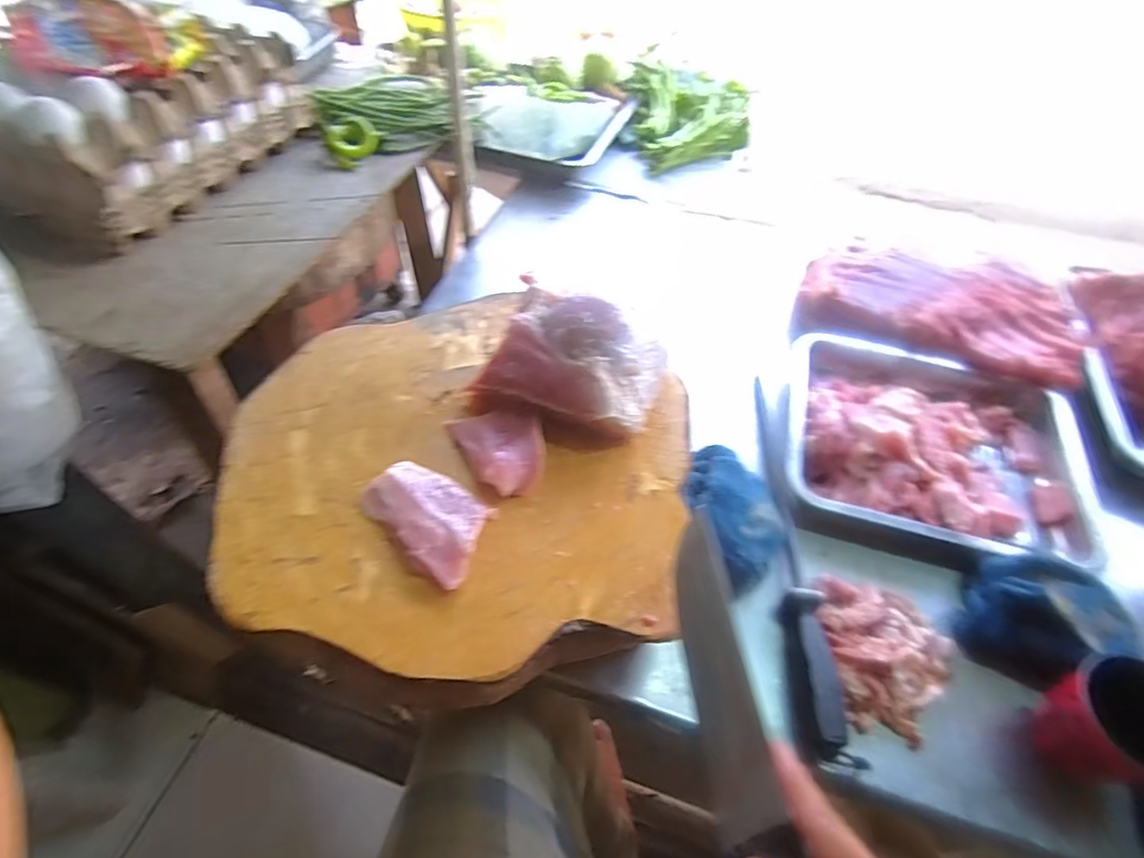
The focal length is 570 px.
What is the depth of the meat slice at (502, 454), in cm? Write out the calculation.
Endpoints: (448, 431), (542, 431)
Actual span ≈ 8.0 cm
Span in the image = 542 - 448 = 94 px
Depth = focal length · actual span / span in the image = 570 · 8.0 / 94 = 48.5 cm
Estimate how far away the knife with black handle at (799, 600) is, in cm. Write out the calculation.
Endpoints: (755, 382), (863, 770)
Actual span ≈ 39.4 cm
Span in the image = √((863 - 755)² + (770 - 382)²) = 403 px
Depth = focal length · actual span / span in the image = 570 · 39.4 / 403 = 55.7 cm
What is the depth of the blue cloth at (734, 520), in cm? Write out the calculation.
Endpoints: (702, 448), (767, 572)
Actual span ≈ 13.7 cm
Span in the image = √((767 - 702)² + (572 - 448)²) = 140 px
Depth = focal length · actual span / span in the image = 570 · 13.7 / 140 = 55.8 cm
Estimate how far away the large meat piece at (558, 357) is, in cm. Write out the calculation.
Endpoints: (503, 334), (660, 386)
Actual span ≈ 15.1 cm
Span in the image = √((660 - 503)² + (386 - 334)²) = 165 px
Depth = focal length · actual span / span in the image = 570 · 15.1 / 165 = 52.2 cm
